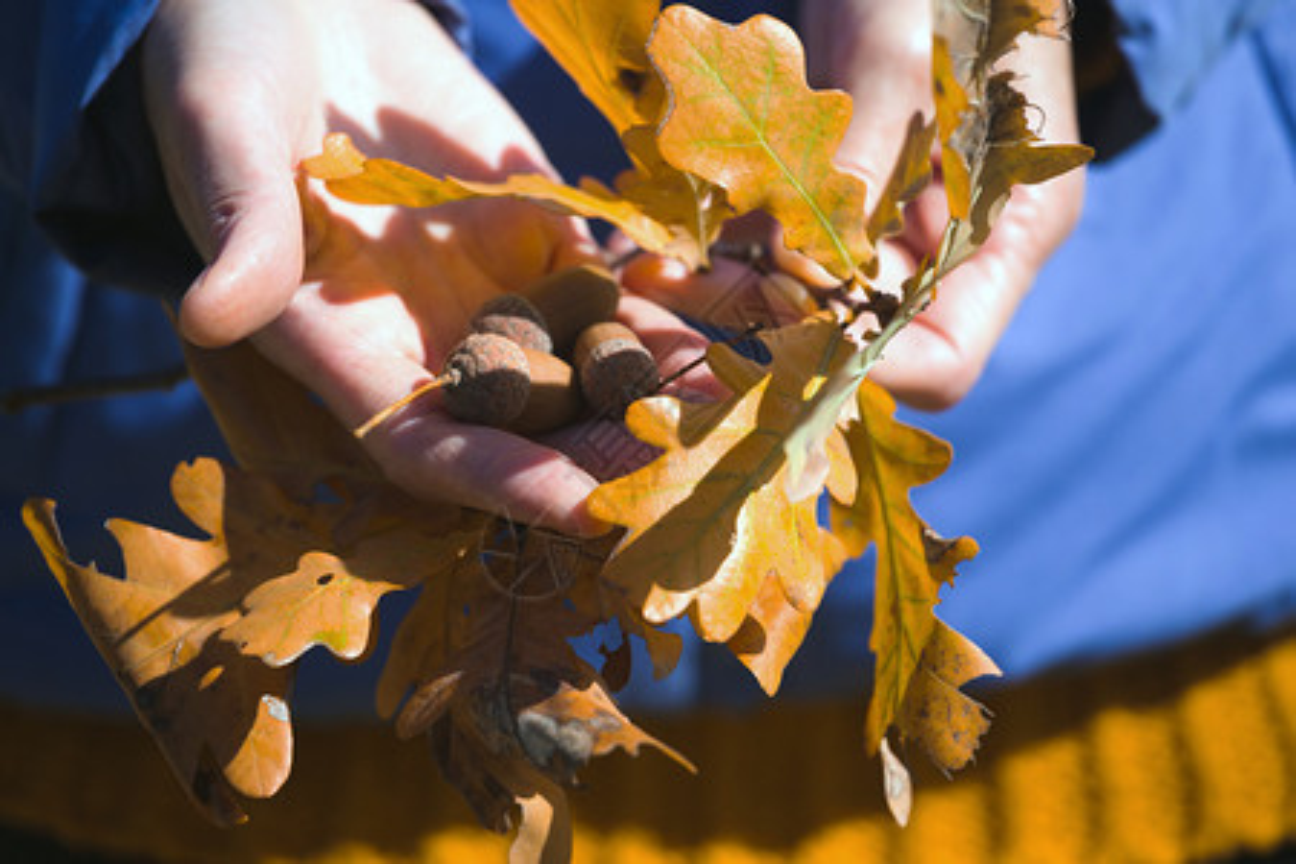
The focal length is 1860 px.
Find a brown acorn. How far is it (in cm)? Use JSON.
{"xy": [614, 367], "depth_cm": 32.2}
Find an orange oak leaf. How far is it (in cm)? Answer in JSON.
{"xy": [240, 614], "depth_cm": 29.7}
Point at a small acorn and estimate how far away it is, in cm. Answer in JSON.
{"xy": [499, 387], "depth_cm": 31.1}
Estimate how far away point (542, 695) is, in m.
0.281
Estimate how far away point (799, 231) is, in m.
0.311
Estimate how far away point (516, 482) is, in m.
0.293
